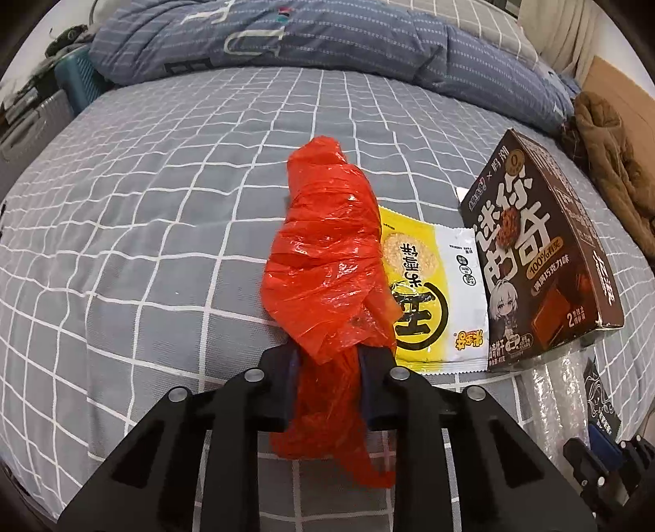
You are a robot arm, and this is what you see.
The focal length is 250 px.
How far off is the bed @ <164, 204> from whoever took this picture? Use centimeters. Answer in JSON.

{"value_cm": 17.3}

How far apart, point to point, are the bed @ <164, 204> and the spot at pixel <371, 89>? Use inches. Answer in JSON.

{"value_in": 17.5}

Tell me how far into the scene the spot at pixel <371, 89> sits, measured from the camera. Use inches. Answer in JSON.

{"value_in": 15.9}

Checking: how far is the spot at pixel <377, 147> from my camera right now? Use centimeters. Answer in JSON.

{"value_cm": 25.2}

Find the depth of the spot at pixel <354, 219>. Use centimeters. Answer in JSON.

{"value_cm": 11.5}

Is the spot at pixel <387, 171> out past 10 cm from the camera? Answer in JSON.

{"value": true}

